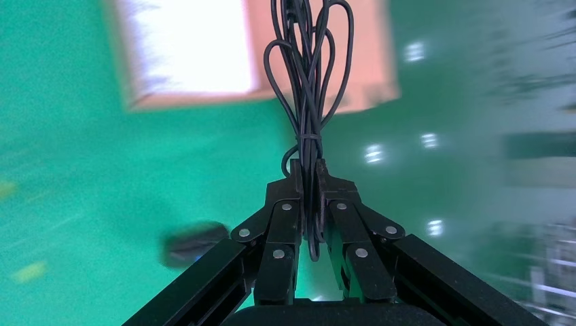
the spot at pixel (390, 263) / the spot at pixel (70, 200) distance (centimeters)	32
the spot at pixel (356, 34) depth (from camera) (centimeters)	44
depth to the spot at pixel (430, 298) (centimeters)	9
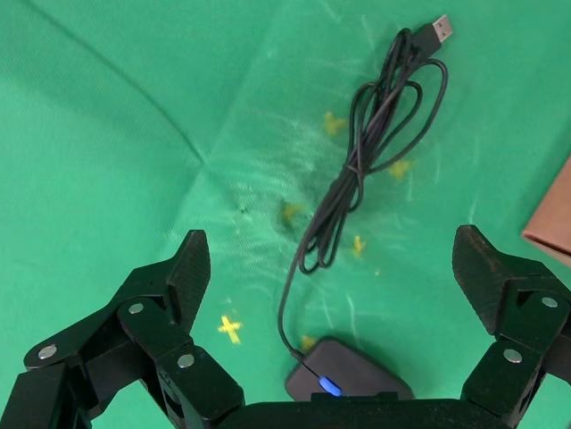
the spot at pixel (505, 164) / the mouse located at (350, 382) distance (centimeters)	20
the spot at pixel (505, 164) depth (from camera) (centimeters)	28
depth to the mouse located at (350, 382) (centimeters)	30
